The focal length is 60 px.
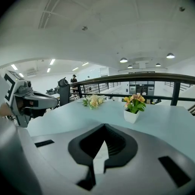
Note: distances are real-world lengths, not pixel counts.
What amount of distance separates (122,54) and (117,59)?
2.572 ft

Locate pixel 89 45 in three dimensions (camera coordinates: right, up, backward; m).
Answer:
(-0.498, 2.725, -2.397)

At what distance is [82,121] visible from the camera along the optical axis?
328mm

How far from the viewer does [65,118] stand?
38.2 cm

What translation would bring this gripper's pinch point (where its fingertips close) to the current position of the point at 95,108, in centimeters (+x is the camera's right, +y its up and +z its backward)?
(-2.7, -4.2, -36.7)

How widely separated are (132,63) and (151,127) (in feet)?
20.36

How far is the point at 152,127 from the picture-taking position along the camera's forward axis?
0.569 ft

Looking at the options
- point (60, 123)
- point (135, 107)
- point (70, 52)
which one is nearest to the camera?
point (135, 107)

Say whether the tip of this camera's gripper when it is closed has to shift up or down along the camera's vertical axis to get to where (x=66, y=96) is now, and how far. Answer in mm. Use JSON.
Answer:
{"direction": "up", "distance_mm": 75}

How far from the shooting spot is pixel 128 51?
312.4 centimetres

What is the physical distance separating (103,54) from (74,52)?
2.02 m

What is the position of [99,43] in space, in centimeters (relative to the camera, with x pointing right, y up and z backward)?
(3.6, 298.7, -245.8)

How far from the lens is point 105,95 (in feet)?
2.43

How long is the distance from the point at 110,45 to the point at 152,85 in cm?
568.9

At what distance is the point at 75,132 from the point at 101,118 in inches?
6.34

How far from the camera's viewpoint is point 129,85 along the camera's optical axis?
5.95 m

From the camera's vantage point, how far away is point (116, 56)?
3928 millimetres

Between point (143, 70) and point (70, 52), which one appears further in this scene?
point (143, 70)

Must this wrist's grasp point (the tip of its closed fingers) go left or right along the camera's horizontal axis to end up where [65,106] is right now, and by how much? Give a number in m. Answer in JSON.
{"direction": "left", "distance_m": 0.367}

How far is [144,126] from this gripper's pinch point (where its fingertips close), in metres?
0.24

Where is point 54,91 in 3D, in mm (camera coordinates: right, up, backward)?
(-2356, 285, -2808)

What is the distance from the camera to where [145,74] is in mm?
387

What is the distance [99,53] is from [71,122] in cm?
412.1

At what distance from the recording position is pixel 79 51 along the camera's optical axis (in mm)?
2414

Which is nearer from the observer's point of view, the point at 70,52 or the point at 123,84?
the point at 70,52

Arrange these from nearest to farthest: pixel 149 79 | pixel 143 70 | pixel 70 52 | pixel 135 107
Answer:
pixel 135 107
pixel 149 79
pixel 70 52
pixel 143 70

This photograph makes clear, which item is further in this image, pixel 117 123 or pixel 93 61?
pixel 93 61
